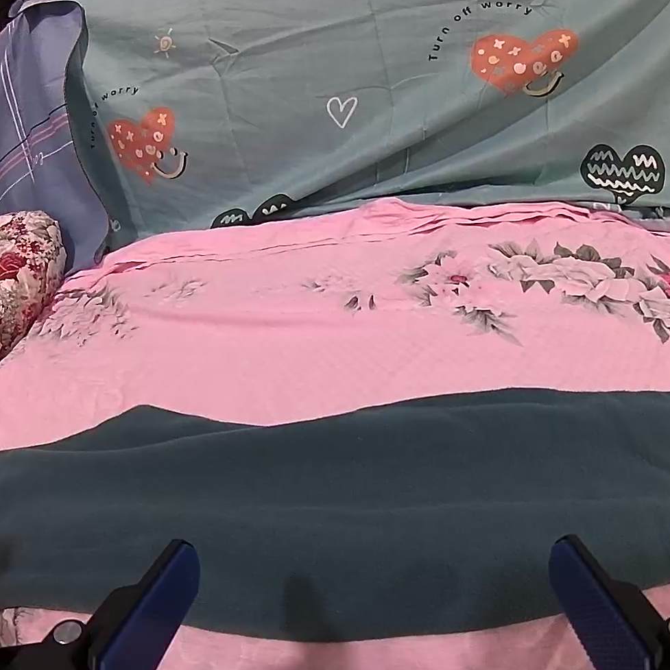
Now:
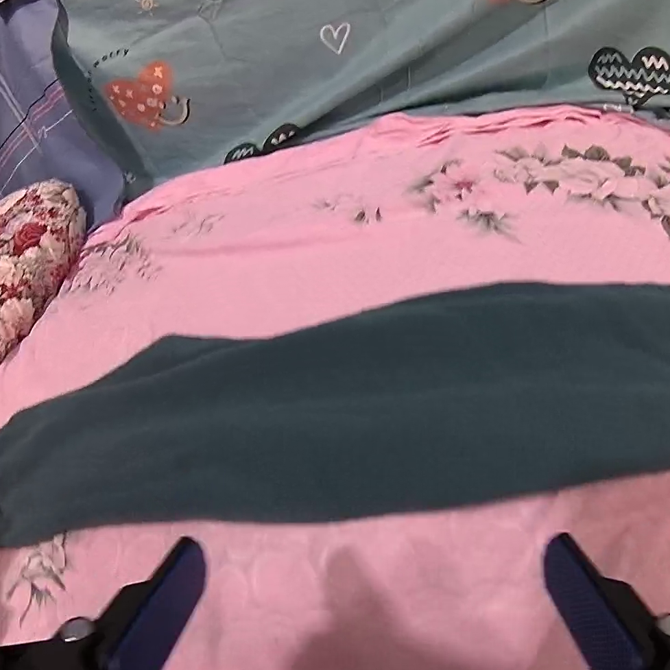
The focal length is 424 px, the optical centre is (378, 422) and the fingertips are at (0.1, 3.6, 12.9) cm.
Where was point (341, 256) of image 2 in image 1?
[332, 342]
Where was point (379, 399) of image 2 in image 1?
[381, 509]
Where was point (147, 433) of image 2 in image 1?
[114, 514]
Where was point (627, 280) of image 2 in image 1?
[627, 387]
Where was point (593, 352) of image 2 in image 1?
[602, 464]
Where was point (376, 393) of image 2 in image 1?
[378, 501]
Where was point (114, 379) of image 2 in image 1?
[80, 444]
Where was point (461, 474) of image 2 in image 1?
[474, 594]
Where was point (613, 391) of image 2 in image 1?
[623, 505]
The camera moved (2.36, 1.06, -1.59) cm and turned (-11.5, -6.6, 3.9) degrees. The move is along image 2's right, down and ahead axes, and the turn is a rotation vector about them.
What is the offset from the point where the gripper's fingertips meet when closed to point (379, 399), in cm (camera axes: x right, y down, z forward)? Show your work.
Match in image 1: (381, 509)
Lens distortion: small
Corrected for the turn = (381, 509) rotated by (11.5, 6.6, -3.9) degrees = (433, 421)
Shift in x = 433 - 379 = 54 px
Pixels from centre = 433 - 378 = 55 px
Depth = (focal length × move right - pixels from centre × move ahead) / shift = (424 × 2.36 - 55 × (-1.59)) / 54 = (1000.64 - (-87.45)) / 54 = 1088.09 / 54 = 20.1 cm
Right of the camera = (x - centre x) × depth / focal length = (379 - 378) × 20.1 / 424 = 0.0 cm
Down from the camera = (y - centre y) × depth / focal length = (399 - 422) × 20.1 / 424 = -1.1 cm
Offset = (right, down, depth) - fingertips = (0.0, -1.1, 20.1) - (0.1, 3.6, 12.9) = (-0.1, -4.7, 7.2) cm
Is that point where the fingertips would close? no
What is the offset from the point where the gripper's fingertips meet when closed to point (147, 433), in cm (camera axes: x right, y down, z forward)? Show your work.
Match in image 1: (114, 514)
Lens distortion: too large to triangulate
Estimated depth ≈ 23.3 cm
Right of the camera ≈ -14.2 cm
Down from the camera ≈ 0.7 cm
Offset = (right, down, depth) - fingertips = (-14.2, 0.7, 23.3) - (0.1, 3.6, 12.9) = (-14.3, -2.9, 10.4) cm
Is that point where the fingertips would close? no
